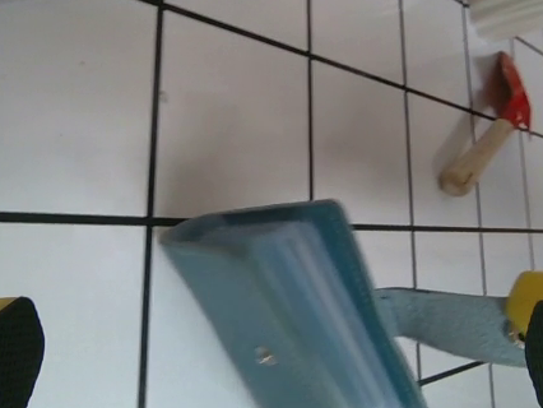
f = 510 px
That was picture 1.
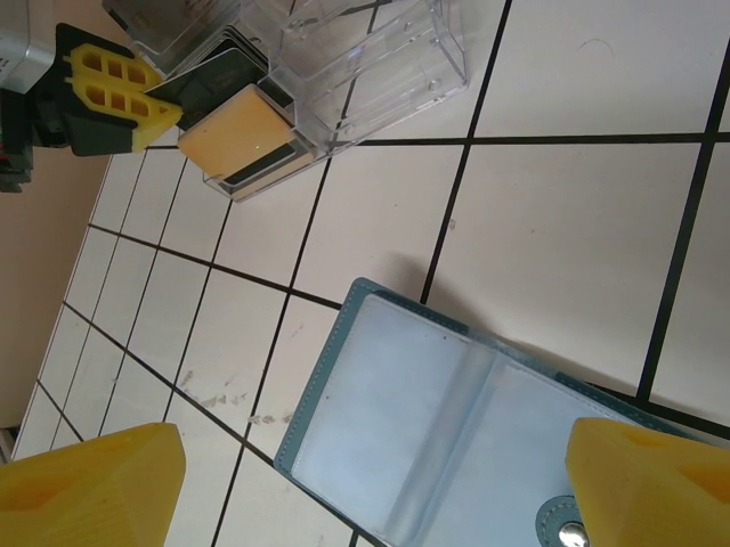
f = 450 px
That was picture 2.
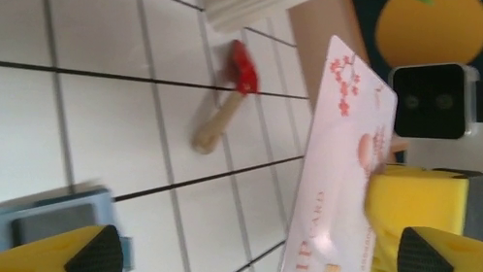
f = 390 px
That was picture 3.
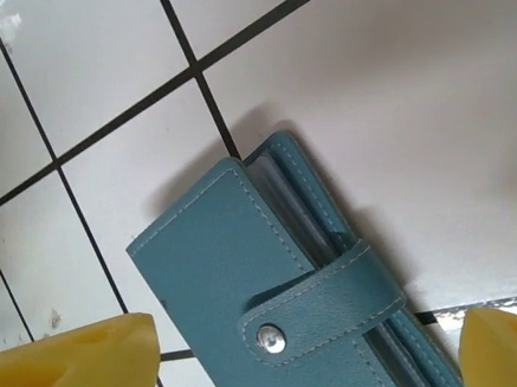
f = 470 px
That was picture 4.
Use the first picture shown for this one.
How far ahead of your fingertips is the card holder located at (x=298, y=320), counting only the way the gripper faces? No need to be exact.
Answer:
About 63 millimetres.
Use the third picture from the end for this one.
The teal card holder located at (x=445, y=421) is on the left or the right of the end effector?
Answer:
Right.
